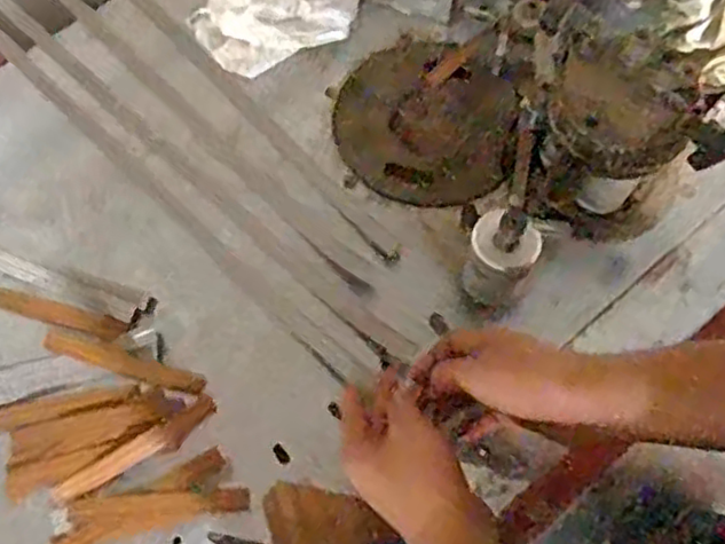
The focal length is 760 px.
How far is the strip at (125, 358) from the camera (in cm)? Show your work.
Endpoints: (46, 333), (204, 391)
True size ≈ 15.1 cm
Apparent size = √((204 - 46)² + (391 - 333)²) = 168 px
Distance = focal length · true size / apparent size = 760 · 15.1 / 168 = 68.3 cm
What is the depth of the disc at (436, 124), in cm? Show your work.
Endpoints: (331, 123), (516, 123)
True size ≈ 18.8 cm
Apparent size = 516 - 331 = 185 px
Distance = focal length · true size / apparent size = 760 · 18.8 / 185 = 77.2 cm
